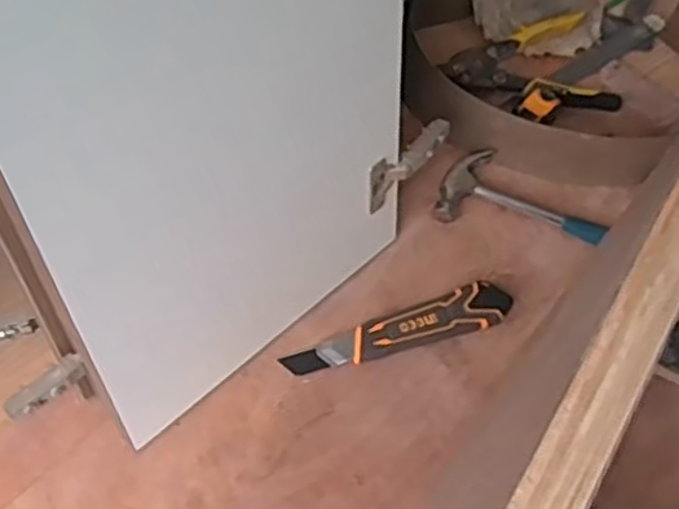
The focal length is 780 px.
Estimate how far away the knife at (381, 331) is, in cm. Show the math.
Edges: (286, 370), (511, 294)
Actual size parallel to the image plane ≈ 23.4 cm
Size in the image = √((511 − 286)² + (370 − 294)²) = 237 px
Distance from the camera = focal length × actual size / size in the image = 780 × 23.4 / 237 = 77.0 cm
